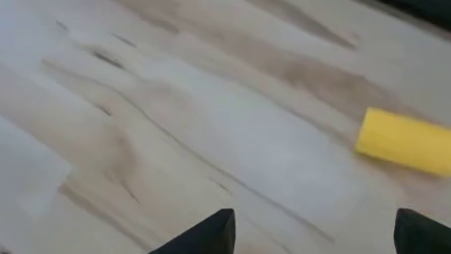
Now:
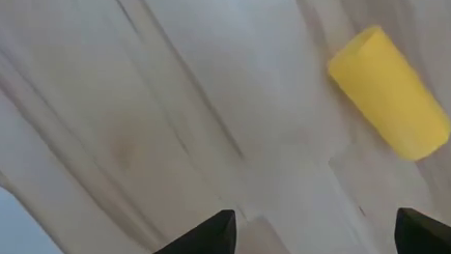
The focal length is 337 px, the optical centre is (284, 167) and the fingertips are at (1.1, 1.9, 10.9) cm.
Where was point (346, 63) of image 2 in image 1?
[363, 138]
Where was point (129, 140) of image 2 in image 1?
out of view
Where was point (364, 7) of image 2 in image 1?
[358, 107]
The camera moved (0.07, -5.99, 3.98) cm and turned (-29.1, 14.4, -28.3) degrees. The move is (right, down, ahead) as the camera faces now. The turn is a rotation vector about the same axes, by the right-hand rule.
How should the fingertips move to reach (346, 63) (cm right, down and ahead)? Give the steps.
In image 1: (363, 138)
Lens distortion: small
With the camera's turn undone = (363, 138) rotated by (29.1, -14.4, 28.3) degrees = (335, -20)
Shift in y = -20 − 63 = -83 px
Pixels from centre = -20 − 167 = -187 px
Depth = (focal length × move down − pixels from centre × move ahead) / shift = (337 × (-5.99) − (-187) × 3.98) / (-83) = (-2018.63 − (-744.26)) / (-83) = -1274.37 / (-83) = 15.4 cm
Right of the camera = (x − centre x) × depth / focal length = (346 − 284) × 15.4 / 337 = 2.8 cm
Down from the camera = (y − centre y) × depth / focal length = (63 − 167) × 15.4 / 337 = -4.8 cm
From the fingertips = (right, down, depth) − fingertips = (2.8, -4.8, 15.4) − (1.1, 1.9, 10.9) = (1.7, -6.7, 4.5) cm
Would closing now pinch that exact spot? no
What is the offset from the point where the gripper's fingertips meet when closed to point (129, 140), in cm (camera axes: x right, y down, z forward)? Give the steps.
In image 1: out of view, so can't triangulate
Depth ≈ 16.0 cm
Right of the camera = (x − centre x) × depth / focal length = (129 − 284) × 16.0 / 337 = -7.4 cm
Down from the camera = (y − centre y) × depth / focal length = (140 − 167) × 16.0 / 337 = -1.3 cm
From the fingertips = (right, down, depth) − fingertips = (-7.4, -1.3, 16.0) − (1.1, 1.9, 10.9) = (-8.5, -3.2, 5.1) cm
Would closing now pinch that exact spot? no
